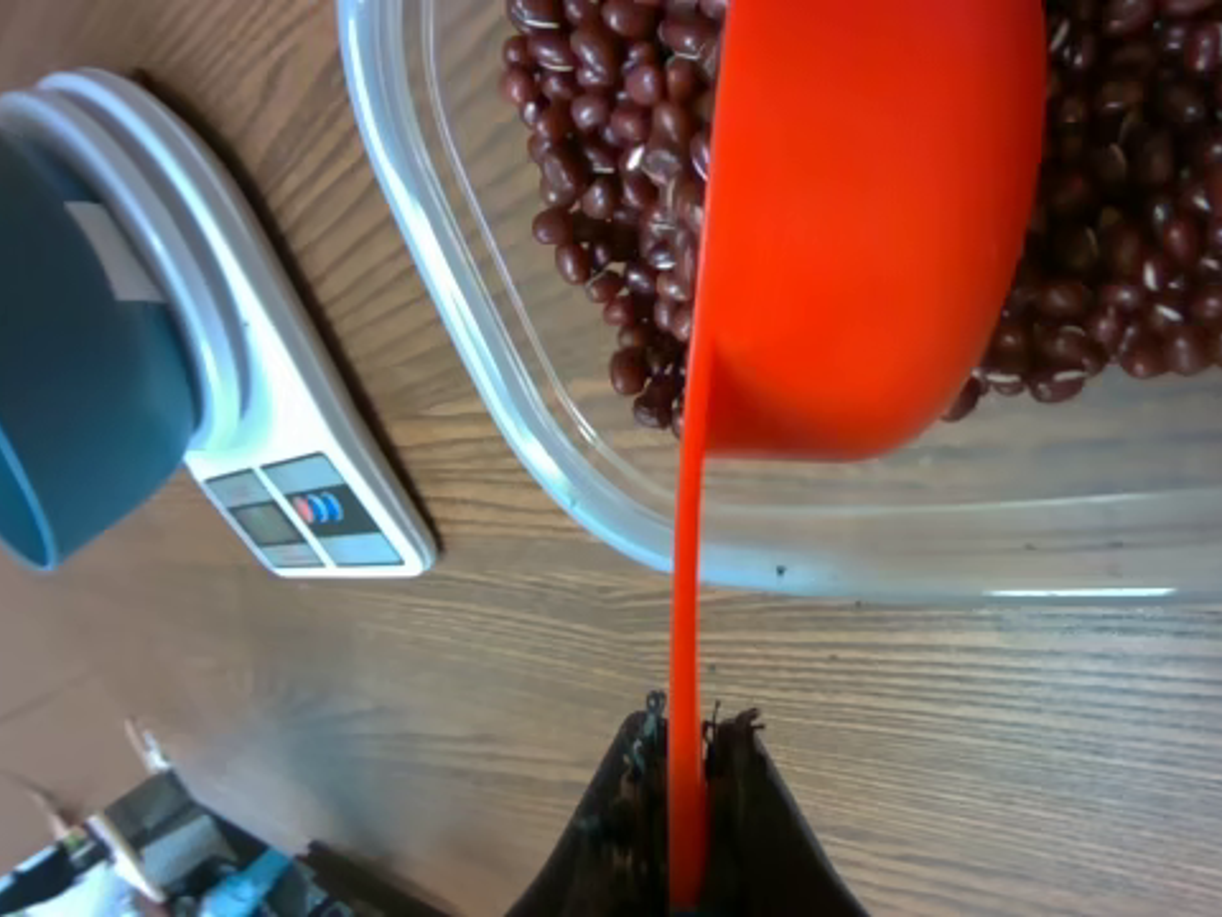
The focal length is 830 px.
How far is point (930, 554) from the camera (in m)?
0.198
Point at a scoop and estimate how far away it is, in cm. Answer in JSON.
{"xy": [877, 151], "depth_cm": 8.9}
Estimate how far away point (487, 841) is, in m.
0.466
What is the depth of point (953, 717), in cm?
21.8
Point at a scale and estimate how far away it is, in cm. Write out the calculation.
Location: (288, 467)
Edges: (67, 72), (353, 577)
Size in pixels = √((353 - 67)² + (577 - 72)²) = 580 px
Physical size ≈ 21.5 cm
Depth = focal length · physical size / size in pixels = 830 · 21.5 / 580 = 30.8 cm
